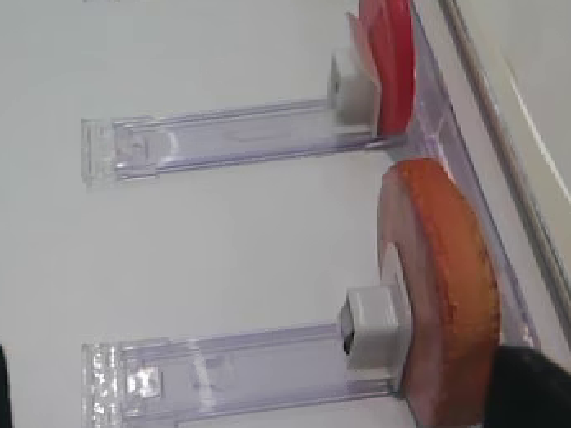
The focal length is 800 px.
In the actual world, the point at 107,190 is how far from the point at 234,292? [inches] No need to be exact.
roughly 3 inches
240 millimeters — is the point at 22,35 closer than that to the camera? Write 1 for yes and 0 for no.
0
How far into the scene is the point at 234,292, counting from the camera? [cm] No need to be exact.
Looks like 36 centimeters.
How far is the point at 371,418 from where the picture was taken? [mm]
I'd estimate 326 millimeters.
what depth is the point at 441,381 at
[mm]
It's roughly 269 millimeters from the lens.
